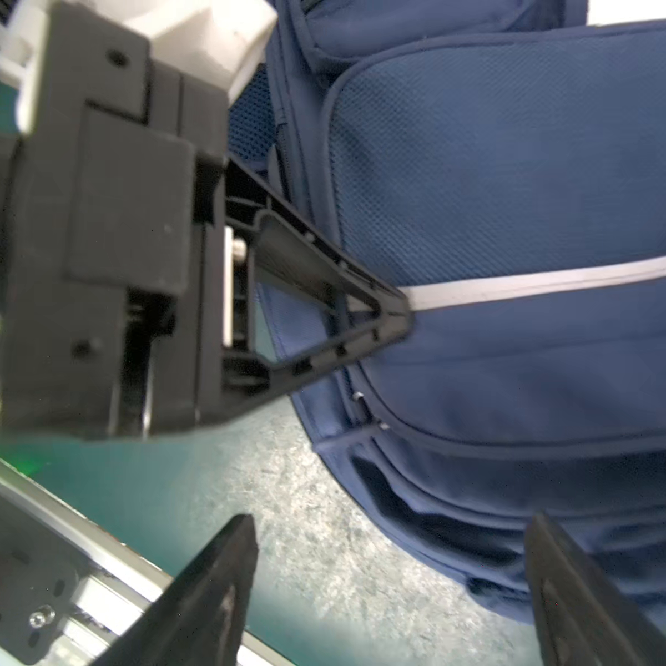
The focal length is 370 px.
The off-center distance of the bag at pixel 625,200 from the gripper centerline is 10 cm to the right.
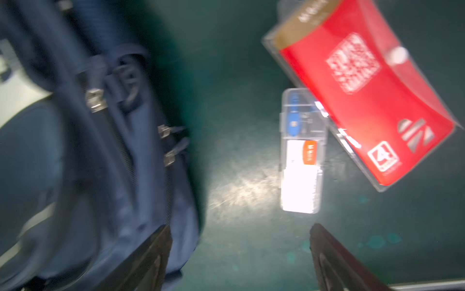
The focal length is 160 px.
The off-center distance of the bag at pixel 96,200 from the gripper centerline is 12 cm to the left.
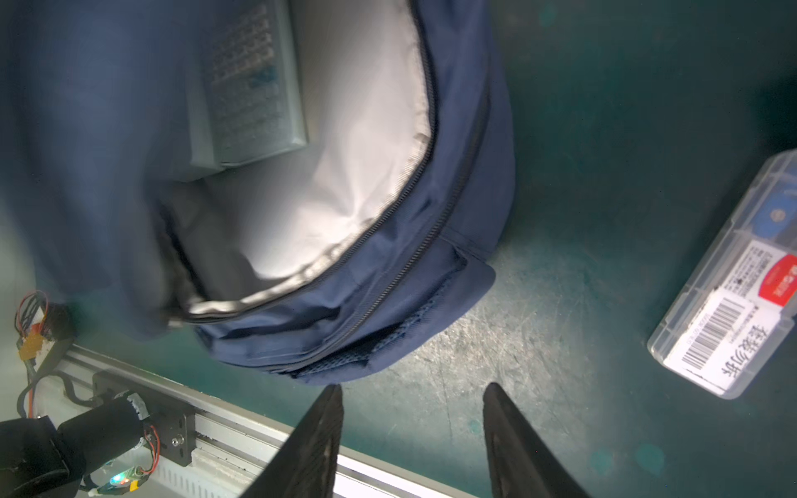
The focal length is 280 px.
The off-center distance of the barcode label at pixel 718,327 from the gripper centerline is 17 cm to the right.
